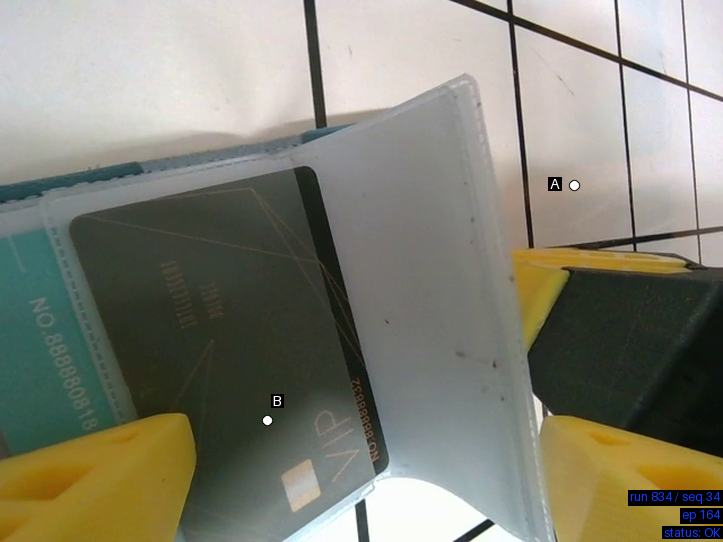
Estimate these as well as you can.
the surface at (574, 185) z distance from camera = 21.3 centimeters
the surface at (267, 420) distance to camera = 10.9 centimeters
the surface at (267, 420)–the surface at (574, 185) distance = 18.1 centimeters
